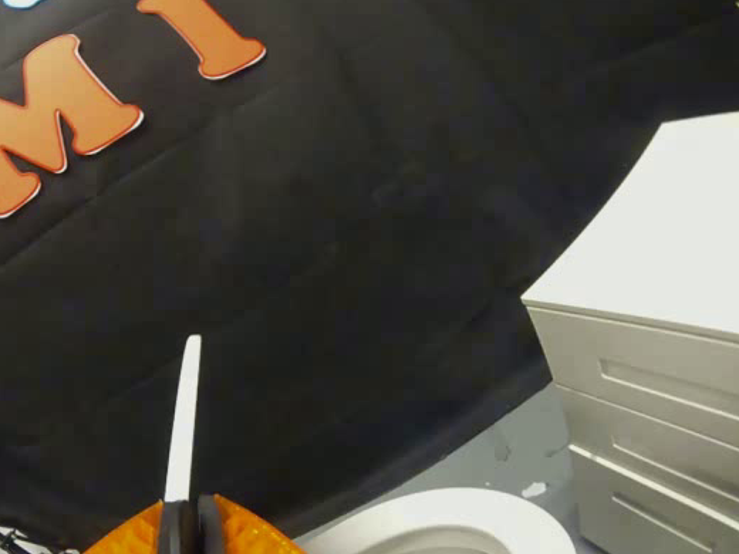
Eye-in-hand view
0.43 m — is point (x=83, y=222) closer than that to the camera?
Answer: No
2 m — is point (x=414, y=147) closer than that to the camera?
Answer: Yes
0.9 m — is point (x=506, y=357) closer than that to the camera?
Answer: No
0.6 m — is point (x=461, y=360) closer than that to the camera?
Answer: No
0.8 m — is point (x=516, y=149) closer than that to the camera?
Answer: No
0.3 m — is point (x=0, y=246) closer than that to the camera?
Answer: No
